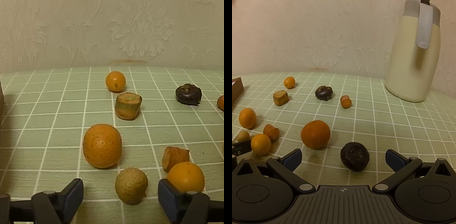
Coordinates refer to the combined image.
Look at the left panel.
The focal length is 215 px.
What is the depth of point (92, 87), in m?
0.340
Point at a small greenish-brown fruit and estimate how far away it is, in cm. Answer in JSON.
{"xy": [131, 185], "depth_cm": 15.4}
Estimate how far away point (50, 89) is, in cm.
33.4
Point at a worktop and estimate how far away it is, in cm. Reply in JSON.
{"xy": [185, 116], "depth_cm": 27.9}
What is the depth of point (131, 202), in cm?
16.0
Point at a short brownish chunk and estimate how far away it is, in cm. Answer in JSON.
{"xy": [175, 157], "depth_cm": 18.4}
